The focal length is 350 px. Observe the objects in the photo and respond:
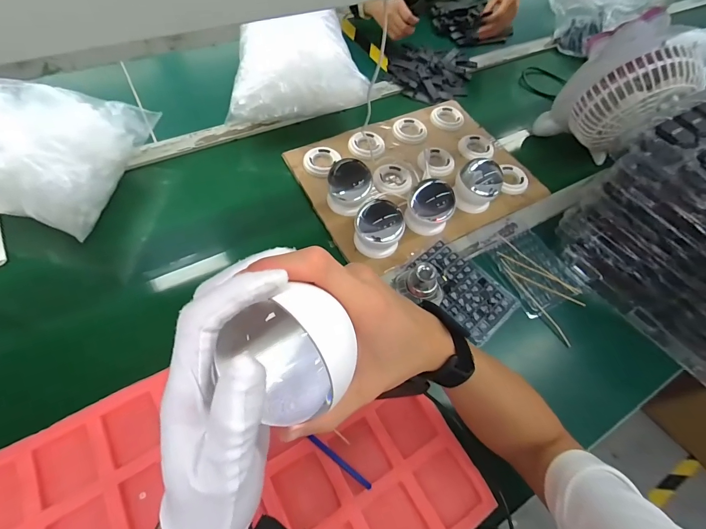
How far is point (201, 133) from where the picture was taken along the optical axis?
711mm

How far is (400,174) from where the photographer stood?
681 millimetres

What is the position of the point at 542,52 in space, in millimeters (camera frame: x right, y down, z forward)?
(558, -625, 1042)

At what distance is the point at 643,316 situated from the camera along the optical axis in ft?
1.799

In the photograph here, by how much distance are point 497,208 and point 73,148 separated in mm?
696

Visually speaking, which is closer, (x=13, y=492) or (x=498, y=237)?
(x=13, y=492)

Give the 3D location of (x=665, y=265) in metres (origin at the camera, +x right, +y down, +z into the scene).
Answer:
(0.444, 0.002, 0.503)

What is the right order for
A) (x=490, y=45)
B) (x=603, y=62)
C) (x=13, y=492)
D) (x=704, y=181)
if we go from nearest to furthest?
(x=13, y=492) < (x=704, y=181) < (x=603, y=62) < (x=490, y=45)

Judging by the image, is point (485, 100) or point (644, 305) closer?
point (644, 305)

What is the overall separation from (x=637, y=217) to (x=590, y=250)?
8.7 centimetres

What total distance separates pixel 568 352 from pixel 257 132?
0.711 m

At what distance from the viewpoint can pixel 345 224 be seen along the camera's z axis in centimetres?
60.5

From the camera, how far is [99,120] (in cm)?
55.6

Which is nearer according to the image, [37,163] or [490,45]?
[37,163]

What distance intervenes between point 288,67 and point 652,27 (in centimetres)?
61.4

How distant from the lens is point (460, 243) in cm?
60.7

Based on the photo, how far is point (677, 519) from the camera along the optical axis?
43.91 inches

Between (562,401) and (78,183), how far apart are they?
0.821 meters

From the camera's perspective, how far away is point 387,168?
0.683 meters

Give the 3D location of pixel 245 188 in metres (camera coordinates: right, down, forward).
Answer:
(-0.232, -0.165, 0.763)

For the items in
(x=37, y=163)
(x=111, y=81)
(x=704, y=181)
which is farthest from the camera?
(x=111, y=81)

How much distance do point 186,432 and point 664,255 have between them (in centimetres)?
62.1

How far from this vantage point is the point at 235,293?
0.163 meters
